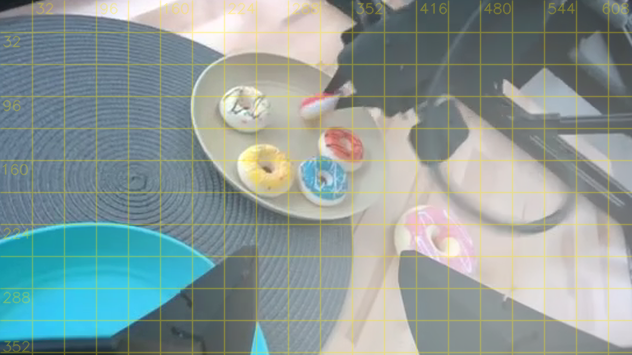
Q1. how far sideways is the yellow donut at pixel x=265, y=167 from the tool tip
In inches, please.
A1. I'd say 1.6 inches to the left.

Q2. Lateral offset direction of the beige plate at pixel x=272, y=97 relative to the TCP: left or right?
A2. Left, judging by the image.

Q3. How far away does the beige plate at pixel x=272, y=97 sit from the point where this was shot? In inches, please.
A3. Roughly 15.4 inches from the viewpoint.

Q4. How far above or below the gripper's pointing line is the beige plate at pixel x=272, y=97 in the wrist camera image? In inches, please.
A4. Around 0.9 inches up, I think.

